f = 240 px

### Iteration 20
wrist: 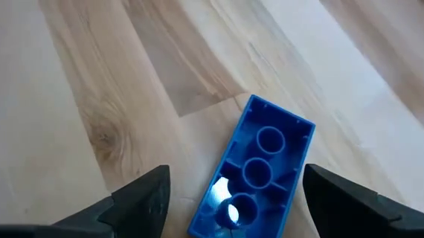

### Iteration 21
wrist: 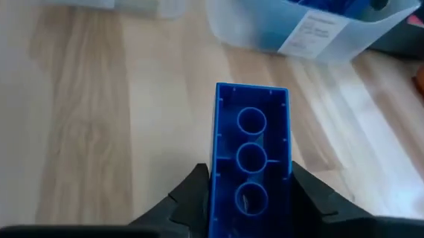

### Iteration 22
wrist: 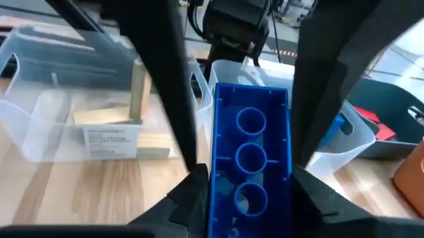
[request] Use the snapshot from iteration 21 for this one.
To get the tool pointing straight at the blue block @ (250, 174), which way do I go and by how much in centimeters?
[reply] right by 0.4 centimeters, then up by 0.8 centimeters
